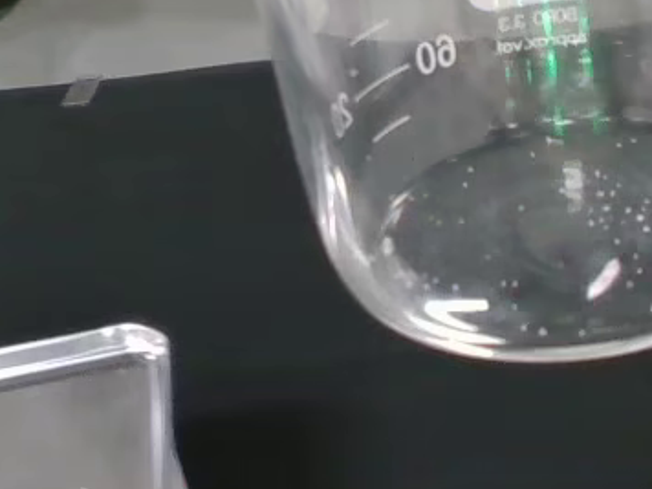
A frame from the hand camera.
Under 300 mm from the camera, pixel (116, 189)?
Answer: No.
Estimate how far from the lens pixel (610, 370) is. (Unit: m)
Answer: 0.433 m.
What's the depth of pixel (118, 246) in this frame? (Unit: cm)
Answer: 55.8 cm.
